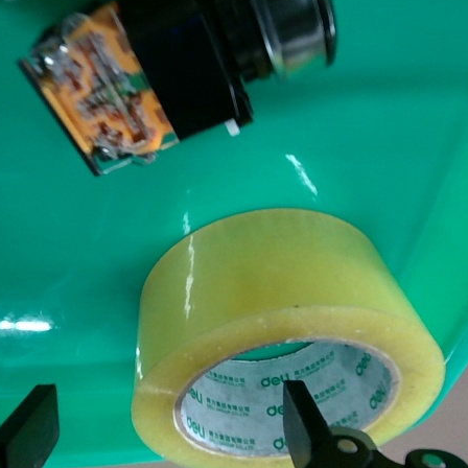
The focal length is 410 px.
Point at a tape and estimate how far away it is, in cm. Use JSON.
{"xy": [272, 297], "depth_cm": 12.5}
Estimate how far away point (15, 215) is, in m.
0.14
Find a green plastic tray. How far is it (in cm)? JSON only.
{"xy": [9, 260], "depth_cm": 15.5}
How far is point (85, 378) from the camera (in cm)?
20.6
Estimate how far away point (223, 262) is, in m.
0.14
